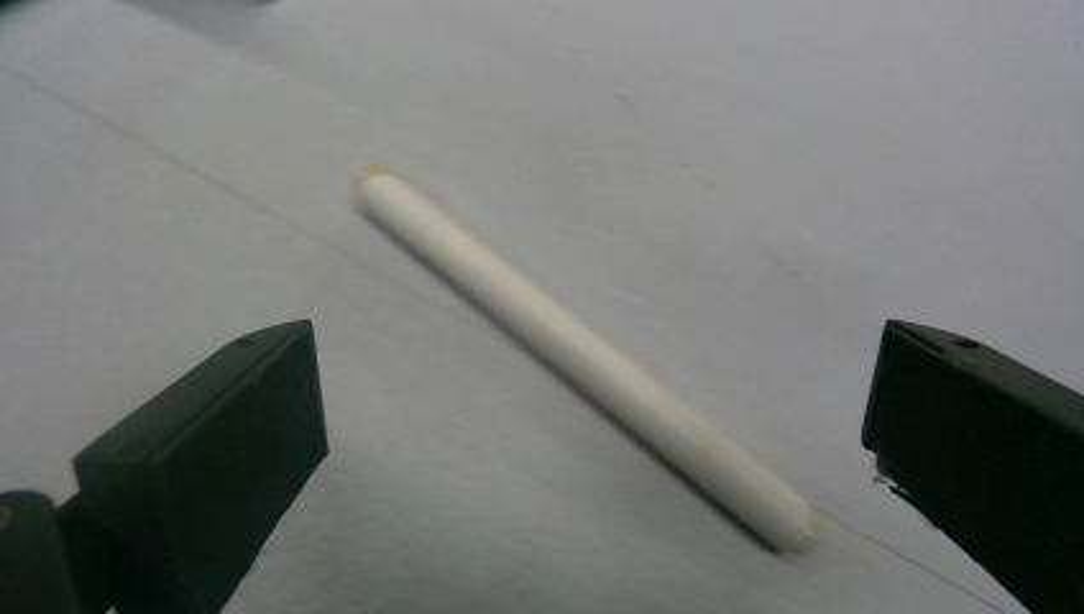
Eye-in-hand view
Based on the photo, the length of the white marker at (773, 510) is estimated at 14.6 cm.
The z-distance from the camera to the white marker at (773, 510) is 12.4 cm.
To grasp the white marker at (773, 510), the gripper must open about 1.2 cm.
